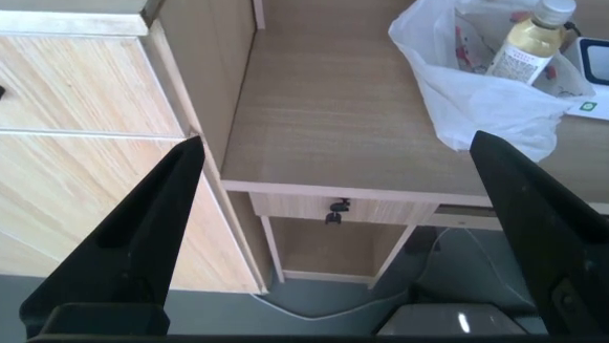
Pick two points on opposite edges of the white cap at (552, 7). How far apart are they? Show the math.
Physical size ~ 3.7 cm
Opposite edges: (538, 1), (569, 16)
Apparent size = sqrt((569 - 538)**2 + (16 - 1)**2) = 34 px
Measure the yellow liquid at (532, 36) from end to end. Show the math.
Physical size ~ 5.9 cm
Opposite edges: (511, 31), (561, 44)
Apparent size = sqrt((561 - 511)**2 + (44 - 31)**2) = 52 px
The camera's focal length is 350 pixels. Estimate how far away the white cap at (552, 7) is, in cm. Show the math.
Depth = focal length * physical size / apparent size = 350 * 3.7 / 34 = 38.1 cm
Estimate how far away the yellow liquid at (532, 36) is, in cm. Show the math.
Depth = focal length * physical size / apparent size = 350 * 5.9 / 52 = 39.7 cm
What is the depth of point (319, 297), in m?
1.035
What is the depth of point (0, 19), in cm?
25.7
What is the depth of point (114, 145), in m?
0.387
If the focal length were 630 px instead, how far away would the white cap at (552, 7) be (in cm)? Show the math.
Depth = focal length * physical size / apparent size = 630 * 3.7 / 34 = 68.6 cm
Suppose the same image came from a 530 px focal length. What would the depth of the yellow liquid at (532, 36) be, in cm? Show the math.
Depth = focal length * physical size / apparent size = 530 * 5.9 / 52 = 60.1 cm
